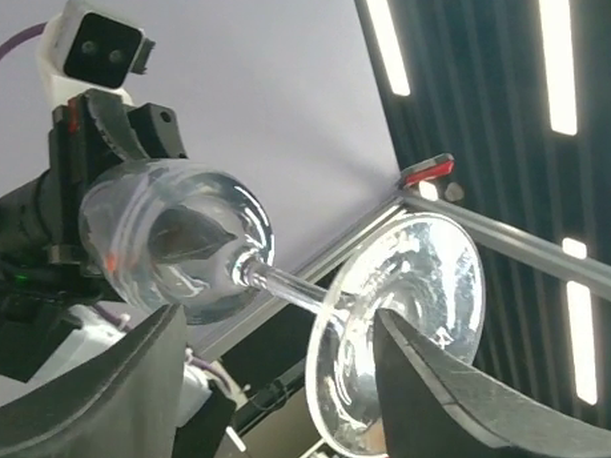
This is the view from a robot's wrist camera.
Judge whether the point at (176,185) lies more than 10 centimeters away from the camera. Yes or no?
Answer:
yes
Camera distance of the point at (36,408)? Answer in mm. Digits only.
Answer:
81
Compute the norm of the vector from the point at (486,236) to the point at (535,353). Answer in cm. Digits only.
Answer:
310.0
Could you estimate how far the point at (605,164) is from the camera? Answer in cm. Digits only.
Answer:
228.8
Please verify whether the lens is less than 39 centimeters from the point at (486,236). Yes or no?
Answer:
no
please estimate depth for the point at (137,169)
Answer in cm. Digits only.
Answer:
28.4
